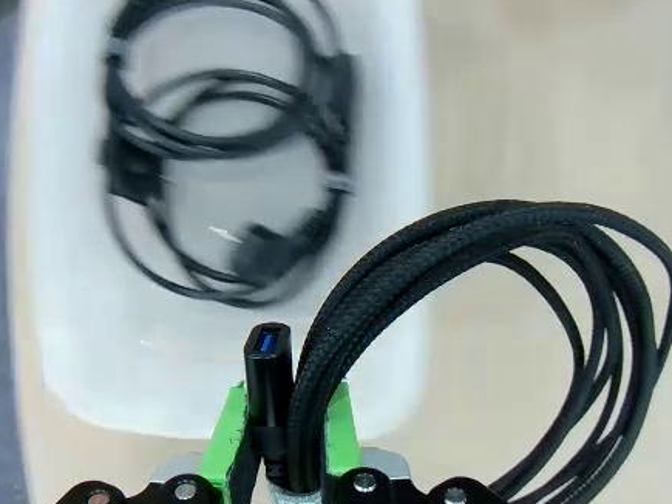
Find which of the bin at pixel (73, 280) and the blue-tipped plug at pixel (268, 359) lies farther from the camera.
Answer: the bin
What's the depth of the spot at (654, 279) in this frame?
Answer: roughly 40.4 cm
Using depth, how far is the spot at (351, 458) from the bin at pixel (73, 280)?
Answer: roughly 25.7 cm
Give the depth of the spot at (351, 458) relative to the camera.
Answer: roughly 11.4 cm
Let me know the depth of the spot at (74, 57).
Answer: roughly 30.4 cm
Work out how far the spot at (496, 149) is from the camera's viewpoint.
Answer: roughly 39.7 cm
